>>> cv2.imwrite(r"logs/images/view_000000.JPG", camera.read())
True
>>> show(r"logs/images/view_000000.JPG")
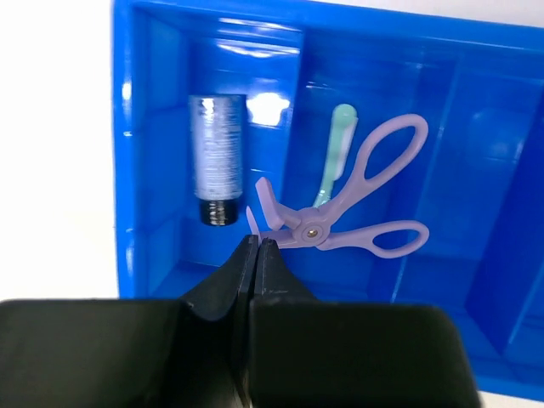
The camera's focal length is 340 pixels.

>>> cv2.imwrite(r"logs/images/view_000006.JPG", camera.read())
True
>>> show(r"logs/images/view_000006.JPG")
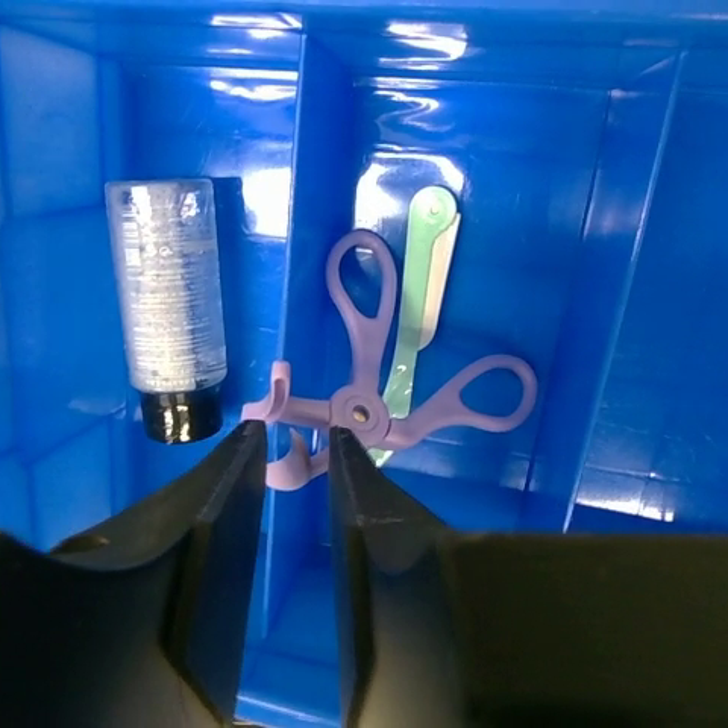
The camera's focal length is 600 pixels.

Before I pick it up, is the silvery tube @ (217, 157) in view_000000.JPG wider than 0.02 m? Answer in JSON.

{"result": true}

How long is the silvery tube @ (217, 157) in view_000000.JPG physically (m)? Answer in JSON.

{"result_m": 0.089}

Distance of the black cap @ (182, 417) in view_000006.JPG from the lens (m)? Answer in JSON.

{"result_m": 0.210}

